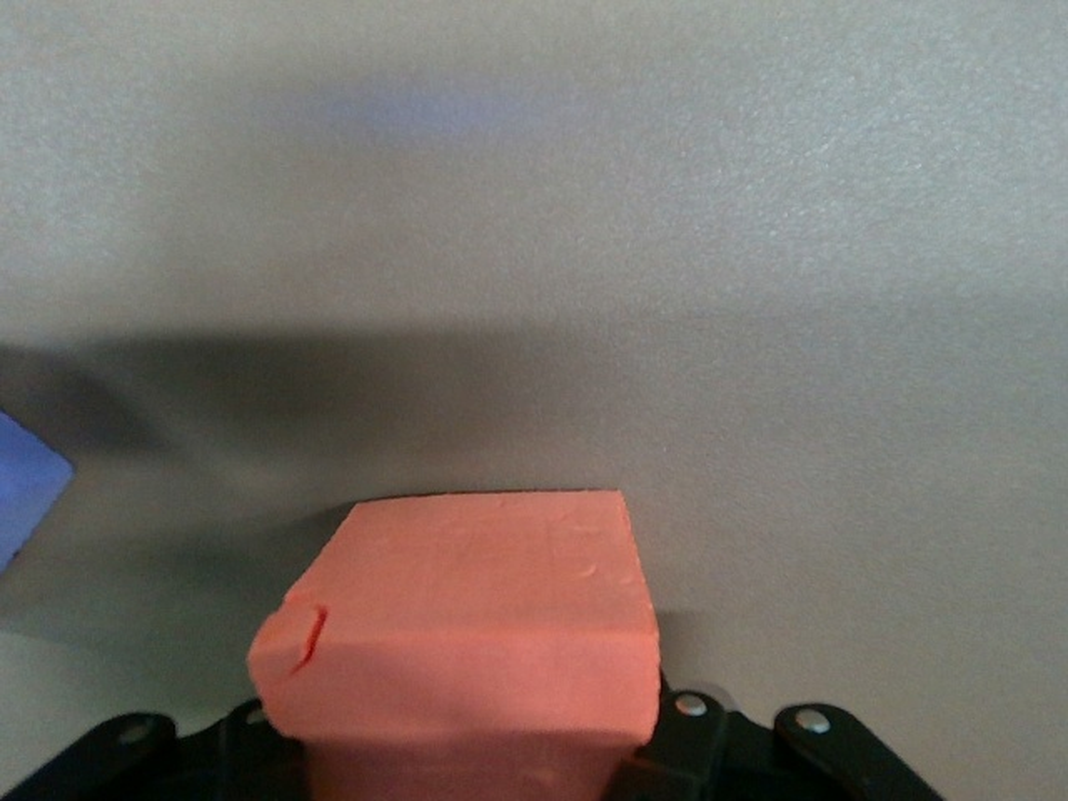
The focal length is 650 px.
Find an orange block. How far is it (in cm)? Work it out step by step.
Location: (461, 649)
Endpoints: (252, 645), (658, 645)
Span in the image = 658 - 252 = 406 px
Physical span ≈ 6.0 cm
Depth = focal length × physical span / span in the image = 650 × 6.0 / 406 = 9.6 cm
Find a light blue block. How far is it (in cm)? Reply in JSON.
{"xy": [35, 474], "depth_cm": 15.2}
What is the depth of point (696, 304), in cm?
14.3
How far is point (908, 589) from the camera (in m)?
0.153
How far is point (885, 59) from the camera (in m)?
0.130
